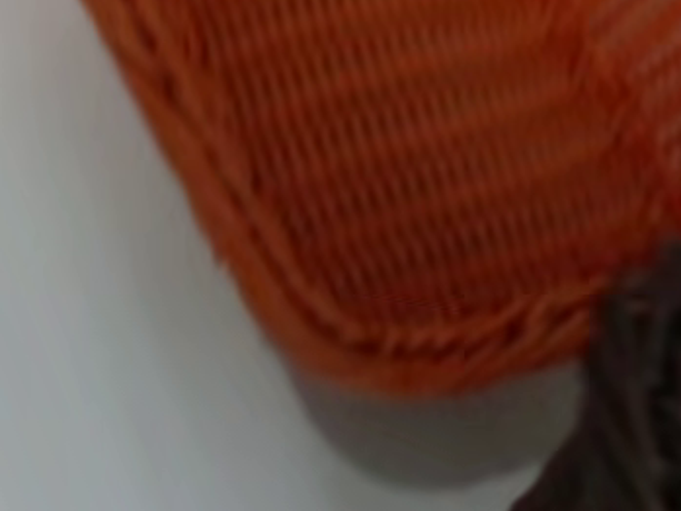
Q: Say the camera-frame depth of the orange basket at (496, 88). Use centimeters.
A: About 40.8 centimeters.
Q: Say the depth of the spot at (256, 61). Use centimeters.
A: About 38.9 centimeters.
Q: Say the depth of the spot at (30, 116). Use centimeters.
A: About 36.6 centimeters.
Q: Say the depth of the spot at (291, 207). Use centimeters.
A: About 36.7 centimeters.
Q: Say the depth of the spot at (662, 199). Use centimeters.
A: About 40.1 centimeters.
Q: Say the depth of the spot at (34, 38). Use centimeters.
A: About 37.8 centimeters.
